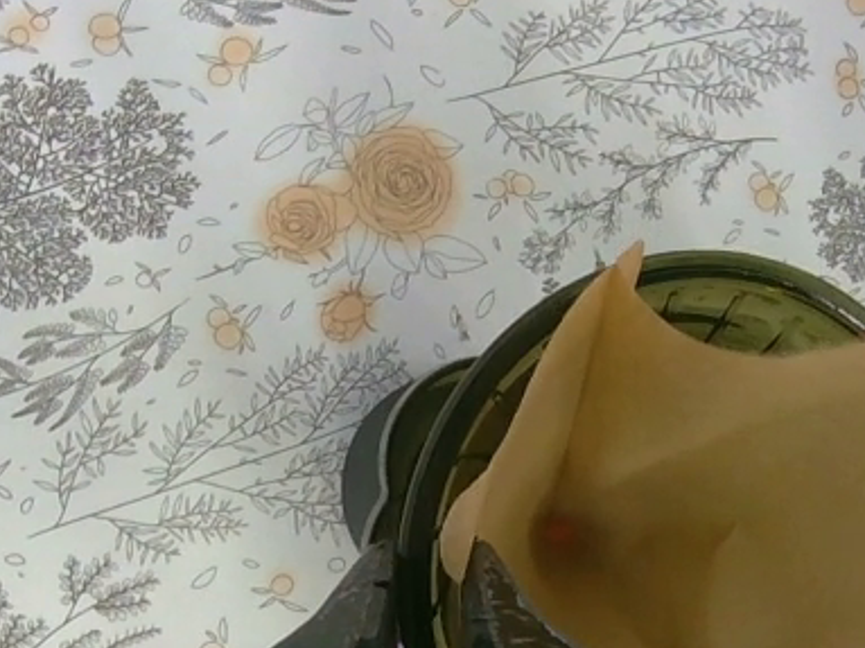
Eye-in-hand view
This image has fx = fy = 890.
Prompt: What's the horizontal offset of the coffee filter at (764,518) from the tool tip in this view?
A. 2.5 inches to the left
B. 2.5 inches to the right
Response: B

Prompt: Forward distance along the approach axis, fingertips to the coffee filter at (764,518), in inches?
Response: 0.6 inches

